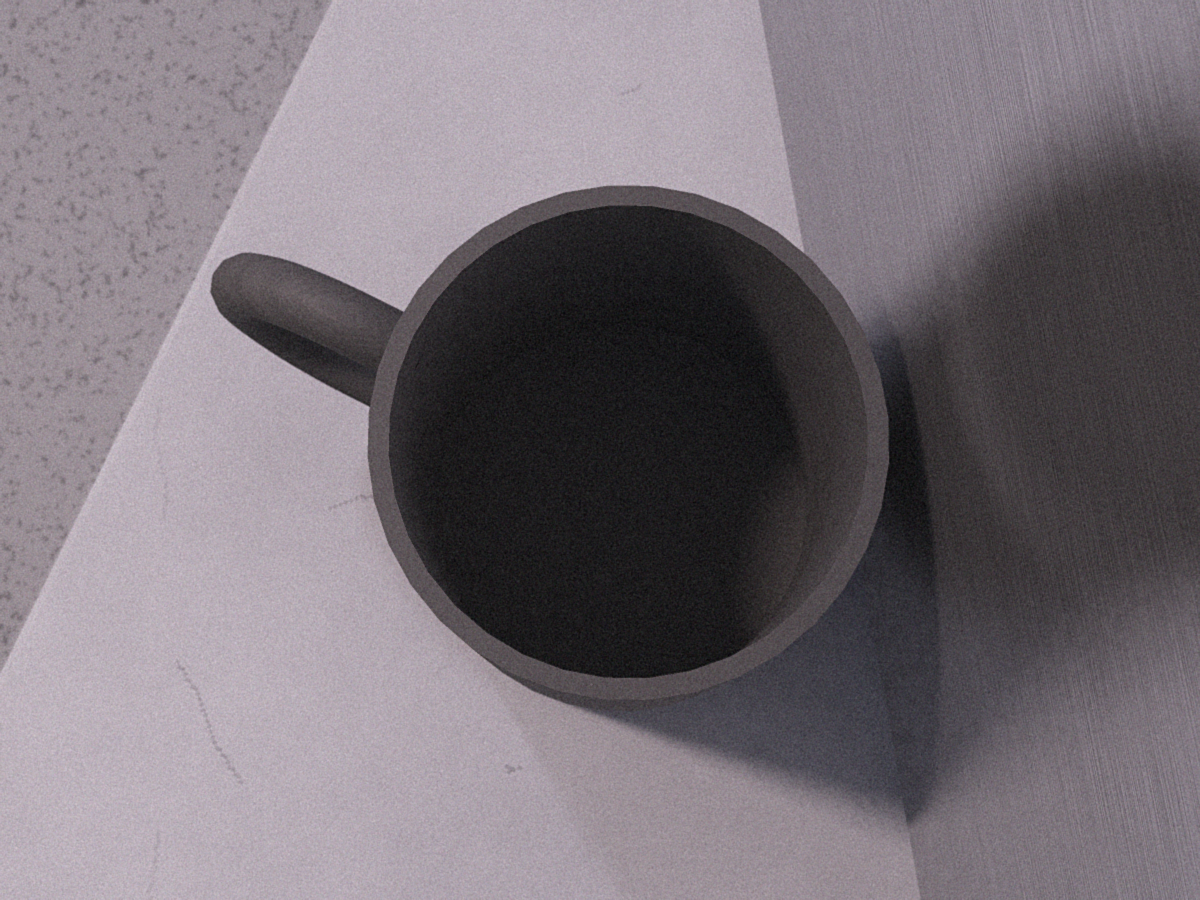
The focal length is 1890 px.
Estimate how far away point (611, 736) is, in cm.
34.5
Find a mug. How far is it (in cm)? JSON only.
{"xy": [604, 435], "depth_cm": 34.9}
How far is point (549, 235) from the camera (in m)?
0.282
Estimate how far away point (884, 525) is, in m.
0.317
